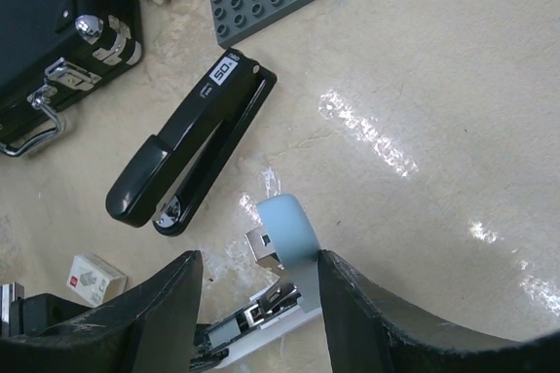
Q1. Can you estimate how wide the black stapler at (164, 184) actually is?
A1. 2.1 in

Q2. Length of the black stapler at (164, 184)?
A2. 5.4 in

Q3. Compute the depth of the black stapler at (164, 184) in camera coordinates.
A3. 10.5 in

